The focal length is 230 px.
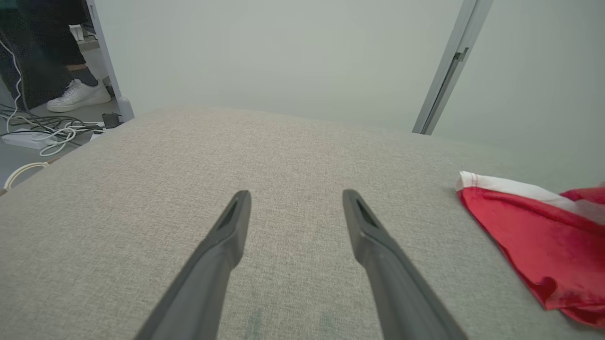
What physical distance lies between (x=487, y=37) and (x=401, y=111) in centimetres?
26.0

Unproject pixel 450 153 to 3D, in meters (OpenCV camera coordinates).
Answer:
(0.234, -0.014, 0.359)

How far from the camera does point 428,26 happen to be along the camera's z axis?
54.8 centimetres

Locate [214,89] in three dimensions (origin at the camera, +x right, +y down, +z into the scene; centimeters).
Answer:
(-25.5, -22.1, 70.1)

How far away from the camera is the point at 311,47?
60.6cm

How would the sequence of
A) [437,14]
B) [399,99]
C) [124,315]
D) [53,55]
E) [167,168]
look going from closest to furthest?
[124,315] → [167,168] → [437,14] → [399,99] → [53,55]

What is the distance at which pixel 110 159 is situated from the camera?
11.26 inches

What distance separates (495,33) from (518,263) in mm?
602

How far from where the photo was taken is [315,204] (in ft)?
0.778

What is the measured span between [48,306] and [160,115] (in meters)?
0.334

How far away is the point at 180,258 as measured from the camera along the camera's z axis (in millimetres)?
182

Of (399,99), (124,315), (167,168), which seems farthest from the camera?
(399,99)

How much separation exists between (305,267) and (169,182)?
17.2 cm

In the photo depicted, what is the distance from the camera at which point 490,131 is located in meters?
0.677

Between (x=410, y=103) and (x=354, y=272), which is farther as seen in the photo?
(x=410, y=103)

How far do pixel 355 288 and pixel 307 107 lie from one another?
23.11 inches

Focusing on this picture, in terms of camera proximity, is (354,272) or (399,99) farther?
(399,99)

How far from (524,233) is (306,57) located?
0.570 meters

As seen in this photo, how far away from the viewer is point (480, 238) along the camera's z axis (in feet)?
0.706

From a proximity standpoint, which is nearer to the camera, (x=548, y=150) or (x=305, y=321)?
(x=305, y=321)

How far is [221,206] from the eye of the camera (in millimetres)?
227

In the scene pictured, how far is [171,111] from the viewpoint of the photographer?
0.436 meters

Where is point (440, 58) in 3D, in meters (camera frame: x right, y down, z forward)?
(0.356, -0.265, 0.584)
